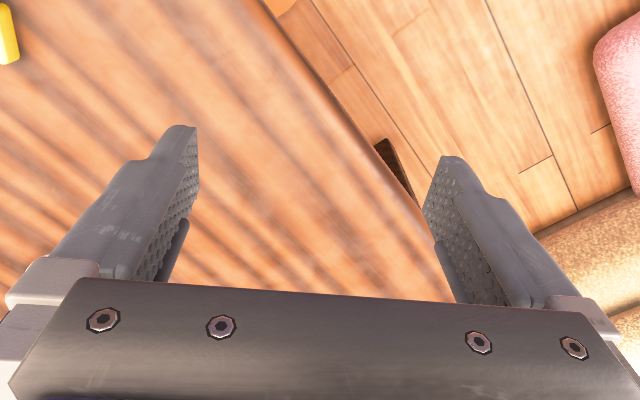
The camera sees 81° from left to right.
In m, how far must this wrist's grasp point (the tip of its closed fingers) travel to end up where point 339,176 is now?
0.30

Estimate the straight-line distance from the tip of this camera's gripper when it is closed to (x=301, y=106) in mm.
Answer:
262

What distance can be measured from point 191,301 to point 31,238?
0.56m

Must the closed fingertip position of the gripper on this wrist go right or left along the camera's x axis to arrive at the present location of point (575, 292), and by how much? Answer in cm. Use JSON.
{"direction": "right", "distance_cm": 6.4}

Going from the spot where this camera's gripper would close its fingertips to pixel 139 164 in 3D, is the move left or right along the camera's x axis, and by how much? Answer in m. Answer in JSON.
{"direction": "left", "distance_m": 0.053}

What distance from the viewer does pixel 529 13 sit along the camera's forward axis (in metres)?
1.07

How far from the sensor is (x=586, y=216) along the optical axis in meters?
1.44

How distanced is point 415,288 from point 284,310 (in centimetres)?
53.7

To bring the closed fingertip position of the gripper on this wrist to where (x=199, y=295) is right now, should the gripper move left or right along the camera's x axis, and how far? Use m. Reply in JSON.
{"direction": "left", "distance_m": 0.020}

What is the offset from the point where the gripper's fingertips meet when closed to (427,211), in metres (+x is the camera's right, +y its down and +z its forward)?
(0.046, 0.016, 0.003)

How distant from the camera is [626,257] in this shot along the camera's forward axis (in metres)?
1.24

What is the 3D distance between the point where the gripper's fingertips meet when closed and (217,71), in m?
0.27

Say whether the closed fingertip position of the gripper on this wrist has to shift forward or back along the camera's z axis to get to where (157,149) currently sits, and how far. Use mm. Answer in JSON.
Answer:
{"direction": "back", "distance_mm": 31}

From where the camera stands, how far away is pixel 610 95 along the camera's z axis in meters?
1.12

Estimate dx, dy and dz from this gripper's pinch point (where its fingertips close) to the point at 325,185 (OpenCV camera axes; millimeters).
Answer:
(7, -6, 304)

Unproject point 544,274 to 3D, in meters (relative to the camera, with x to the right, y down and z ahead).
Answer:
(0.057, 0.019, 0.096)

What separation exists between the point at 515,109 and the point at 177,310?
4.554 ft

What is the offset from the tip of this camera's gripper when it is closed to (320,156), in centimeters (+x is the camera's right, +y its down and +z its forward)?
(0.1, -3.9, 28.1)

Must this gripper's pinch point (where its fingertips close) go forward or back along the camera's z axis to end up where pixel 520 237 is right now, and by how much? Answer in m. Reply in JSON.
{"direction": "back", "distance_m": 0.044}

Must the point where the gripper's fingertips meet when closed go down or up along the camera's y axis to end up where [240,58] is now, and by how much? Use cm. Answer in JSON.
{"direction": "up", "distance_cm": 12.8}
